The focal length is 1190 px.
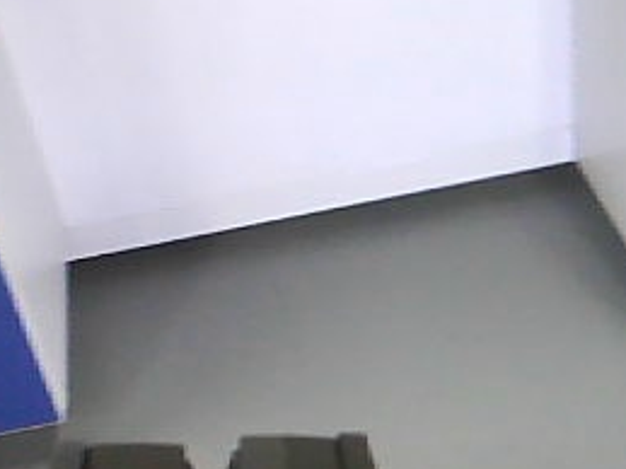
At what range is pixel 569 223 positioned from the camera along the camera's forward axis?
57.45 inches

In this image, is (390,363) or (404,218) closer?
(390,363)

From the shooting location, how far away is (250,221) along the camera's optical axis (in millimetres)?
1534

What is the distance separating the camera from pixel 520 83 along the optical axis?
146.9 centimetres

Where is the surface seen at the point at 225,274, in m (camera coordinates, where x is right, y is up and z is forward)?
(-0.109, -0.051, 1.496)

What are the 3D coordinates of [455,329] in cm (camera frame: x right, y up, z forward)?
(16.0, -10.7, 135.8)

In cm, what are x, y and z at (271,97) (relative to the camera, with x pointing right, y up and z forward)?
(-4.9, 16.5, 142.5)

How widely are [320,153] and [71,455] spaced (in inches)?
54.43

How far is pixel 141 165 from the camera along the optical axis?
4.768ft

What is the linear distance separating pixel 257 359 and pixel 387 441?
0.198 m

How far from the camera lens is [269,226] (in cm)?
155.9

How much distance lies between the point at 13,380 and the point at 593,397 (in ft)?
1.941

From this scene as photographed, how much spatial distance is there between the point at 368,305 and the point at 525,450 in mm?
278

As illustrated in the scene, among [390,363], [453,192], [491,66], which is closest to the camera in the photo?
[390,363]

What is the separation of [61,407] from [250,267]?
0.356 meters

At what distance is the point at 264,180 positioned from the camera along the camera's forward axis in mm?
1497

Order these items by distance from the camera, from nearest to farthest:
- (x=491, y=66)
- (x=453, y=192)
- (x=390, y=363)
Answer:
(x=390, y=363) → (x=491, y=66) → (x=453, y=192)

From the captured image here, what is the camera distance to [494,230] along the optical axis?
4.836 ft

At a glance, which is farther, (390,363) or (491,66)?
(491,66)

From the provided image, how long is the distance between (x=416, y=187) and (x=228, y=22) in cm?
34.7

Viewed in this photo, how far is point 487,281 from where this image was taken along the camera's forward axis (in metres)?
1.409

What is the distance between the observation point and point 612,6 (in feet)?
4.145
